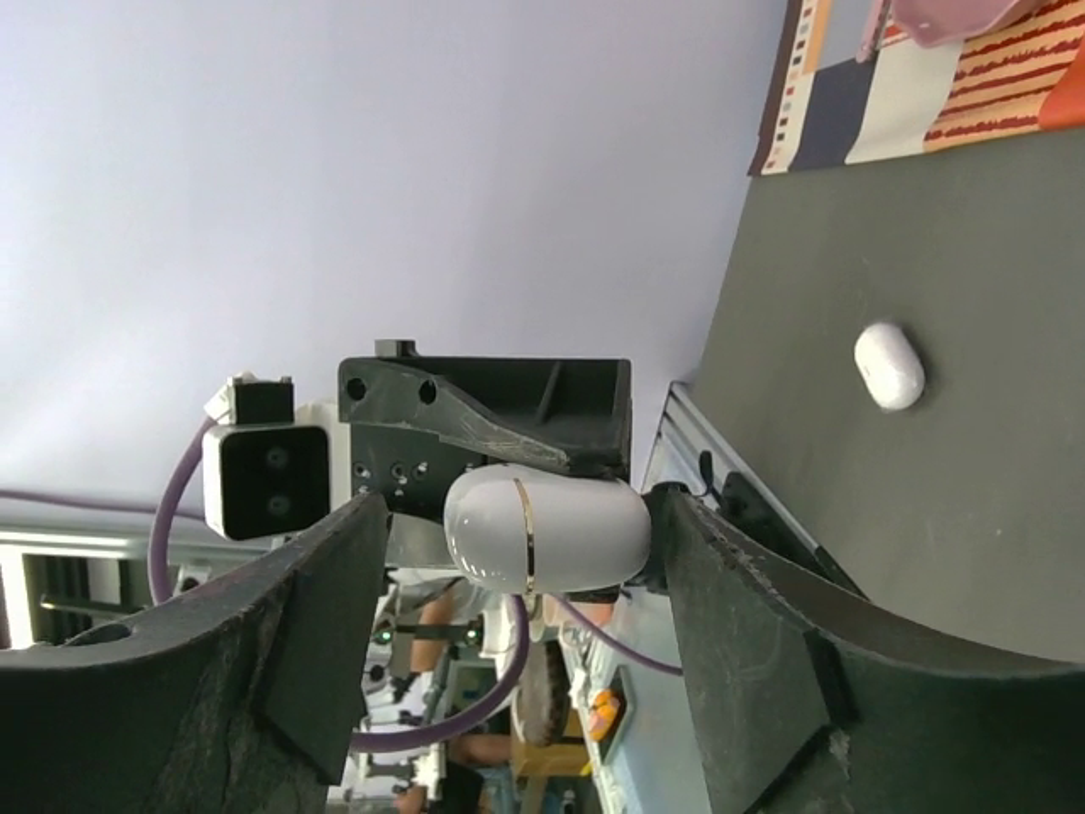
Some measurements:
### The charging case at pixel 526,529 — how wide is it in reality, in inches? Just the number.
1

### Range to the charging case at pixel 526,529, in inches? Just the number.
5

